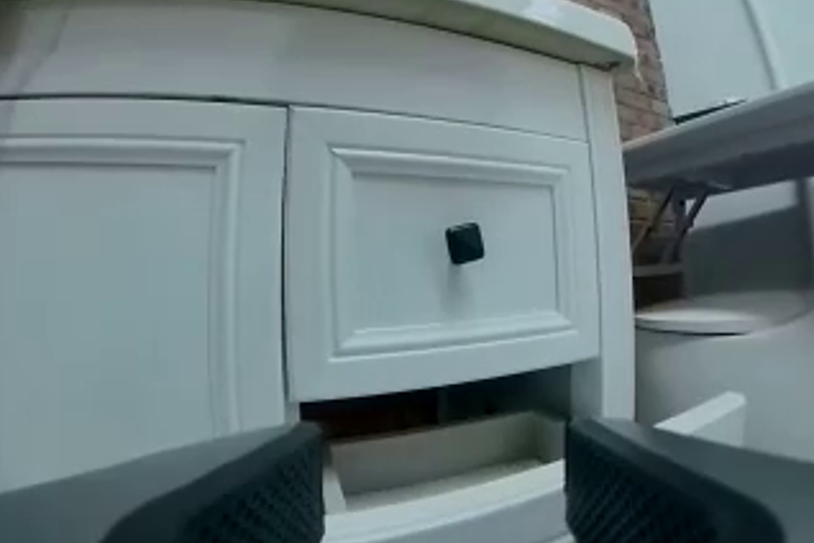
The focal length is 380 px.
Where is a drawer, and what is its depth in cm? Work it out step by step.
Location: (385, 311)
Edges: (438, 121), (444, 382)
Apparent size = sqrt((444 - 438)**2 + (382 - 121)**2) = 261 px
True size ~ 20.8 cm
Distance = focal length * true size / apparent size = 380 * 20.8 / 261 = 30.3 cm
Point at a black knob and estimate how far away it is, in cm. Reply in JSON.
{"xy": [464, 242], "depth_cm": 29.3}
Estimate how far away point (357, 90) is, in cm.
29.3
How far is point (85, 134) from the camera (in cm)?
21.3
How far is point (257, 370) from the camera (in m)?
0.241
